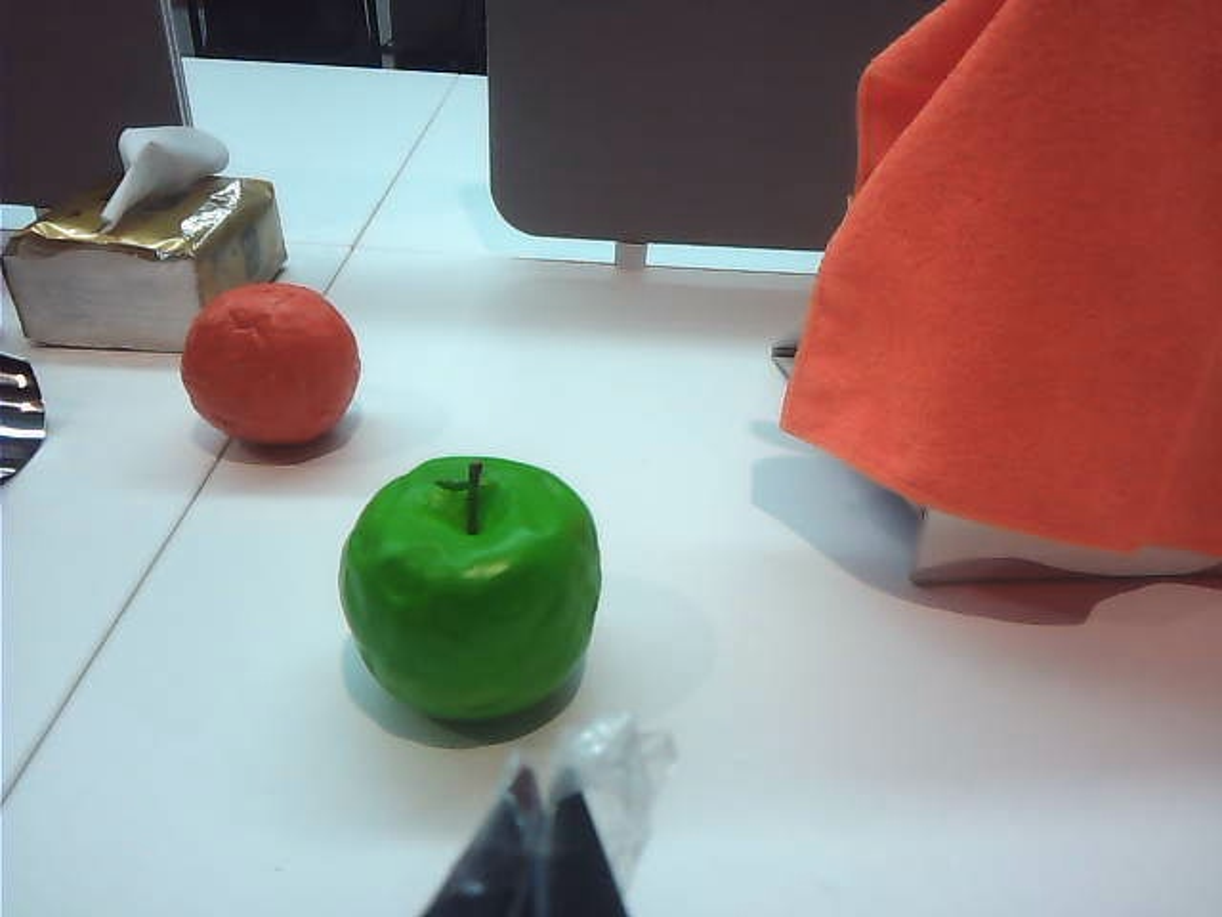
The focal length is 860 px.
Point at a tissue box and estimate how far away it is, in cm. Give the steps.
Pixel: (125, 287)
Edges: (138, 211), (155, 349)
Size in the image = √((155 − 138)² + (349 − 211)²) = 139 px
Physical size ≈ 7.4 cm
Distance = focal length × physical size ÷ size in the image = 860 × 7.4 ÷ 139 = 45.8 cm
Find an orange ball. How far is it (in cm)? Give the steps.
Pixel: (270, 354)
Edges: (270, 283), (270, 444)
Size in the image = 444 − 283 = 161 px
Physical size ≈ 7.0 cm
Distance = focal length × physical size ÷ size in the image = 860 × 7.0 ÷ 161 = 37.4 cm
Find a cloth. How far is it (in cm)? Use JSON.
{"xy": [1012, 348], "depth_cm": 29.1}
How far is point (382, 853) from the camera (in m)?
0.238
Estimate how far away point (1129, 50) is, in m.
0.258
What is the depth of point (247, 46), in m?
2.906
